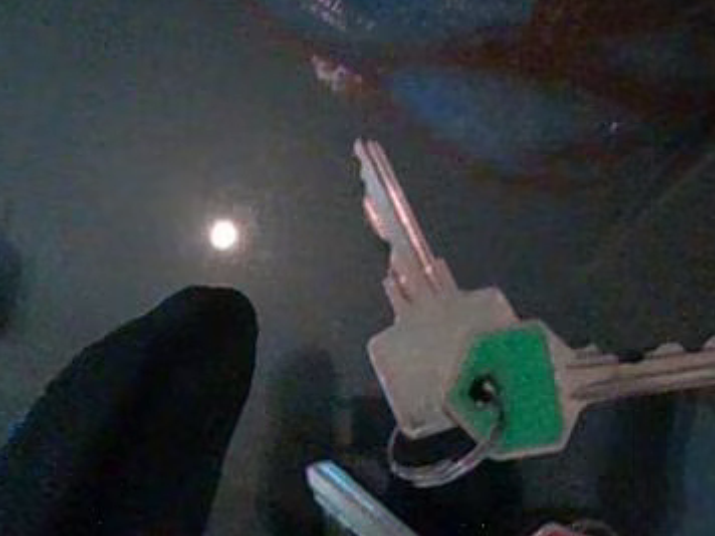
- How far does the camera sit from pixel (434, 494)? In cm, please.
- The z-distance from the camera to pixel (434, 494) is 12.7 centimetres.
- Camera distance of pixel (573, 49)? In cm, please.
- The camera is separated from pixel (573, 49) by 13.7 centimetres.
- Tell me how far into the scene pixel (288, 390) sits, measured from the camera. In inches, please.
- From where the picture was taken, pixel (288, 390) is about 5.2 inches away.
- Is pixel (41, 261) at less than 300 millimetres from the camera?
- yep
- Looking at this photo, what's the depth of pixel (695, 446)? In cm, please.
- The range from the camera to pixel (695, 446) is 12.2 centimetres.
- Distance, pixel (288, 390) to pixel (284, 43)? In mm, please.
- As the crow flies, pixel (288, 390) to pixel (284, 43) is 60 millimetres.
